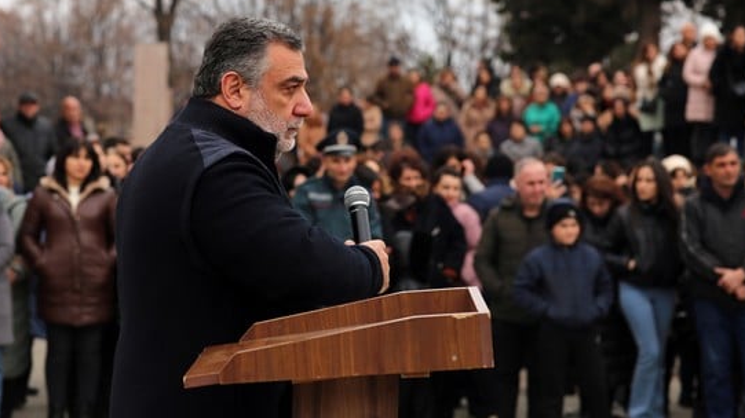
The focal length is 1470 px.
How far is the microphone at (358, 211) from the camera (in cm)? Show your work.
Edge pixels: (356, 185), (358, 244)
Actual size parallel to the image plane ≈ 15.3 cm
Apparent size = √((358 − 356)² + (244 − 185)²) = 59 px
Depth = focal length × actual size ÷ apparent size = 1470 × 15.3 ÷ 59 = 381.2 cm
